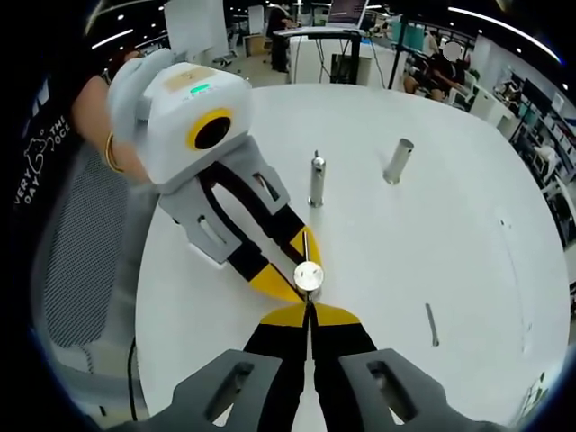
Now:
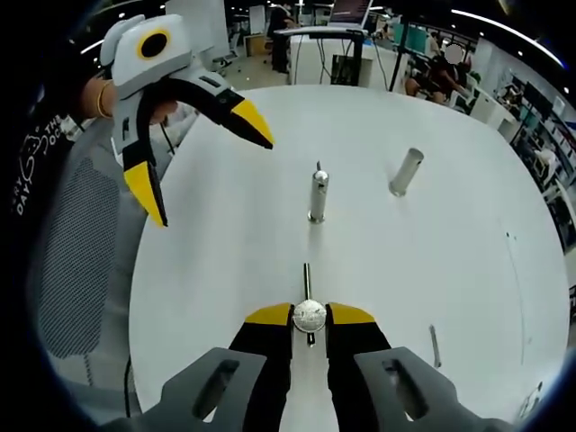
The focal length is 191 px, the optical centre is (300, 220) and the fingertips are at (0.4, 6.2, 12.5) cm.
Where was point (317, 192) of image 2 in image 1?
[315, 176]
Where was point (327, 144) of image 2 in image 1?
[325, 137]
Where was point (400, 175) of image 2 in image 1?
[393, 164]
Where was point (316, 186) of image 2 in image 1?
[314, 171]
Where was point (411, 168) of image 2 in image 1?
[402, 156]
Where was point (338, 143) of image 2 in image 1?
[335, 136]
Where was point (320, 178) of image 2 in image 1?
[318, 164]
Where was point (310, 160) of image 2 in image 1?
[309, 151]
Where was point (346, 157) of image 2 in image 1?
[343, 148]
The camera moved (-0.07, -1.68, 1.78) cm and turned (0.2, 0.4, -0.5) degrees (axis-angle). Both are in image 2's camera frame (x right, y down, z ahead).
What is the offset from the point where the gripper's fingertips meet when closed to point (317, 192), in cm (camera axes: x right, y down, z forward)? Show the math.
Same point in image 1: (315, 176)
Lens distortion: small
With the camera's turn undone = (315, 176) rotated by (-0.2, -0.4, 0.5) degrees = (314, 177)
Parallax in y = 177 − 192 = -15 px
Pixels from centre = 177 − 220 = -43 px
Depth = (focal length × move down − pixels from centre × move ahead) / parallax = (191 × (-1.68) − (-43) × 1.78) / (-15) = (-320.88 − (-76.54)) / (-15) = -244.34 / (-15) = 16.3 cm
Right of the camera = (x − centre x) × depth / focal length = (317 − 300) × 16.3 / 191 = 1.5 cm
Down from the camera = (y − centre y) × depth / focal length = (192 − 220) × 16.3 / 191 = -2.4 cm
Offset = (right, down, depth) − fingertips = (1.5, -2.4, 16.3) − (0.4, 6.2, 12.5) = (1.1, -8.6, 3.8) cm
Between the fingers? no
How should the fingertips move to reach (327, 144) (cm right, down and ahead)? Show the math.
Same point in image 1: (325, 137)
Lens distortion: small
With the camera's turn undone = (325, 137) rotated by (-0.2, -0.4, 0.5) degrees = (324, 138)
Parallax in y = 138 − 144 = -6 px, too small to triangulate
Depth ≈ 27.3 cm
Right of the camera ≈ 4.1 cm
Down from the camera ≈ -11.5 cm
Offset = (right, down, depth) − fingertips = (4.1, -11.5, 27.3) − (0.4, 6.2, 12.5) = (3.7, -17.7, 14.8) cm
Between the fingers? no
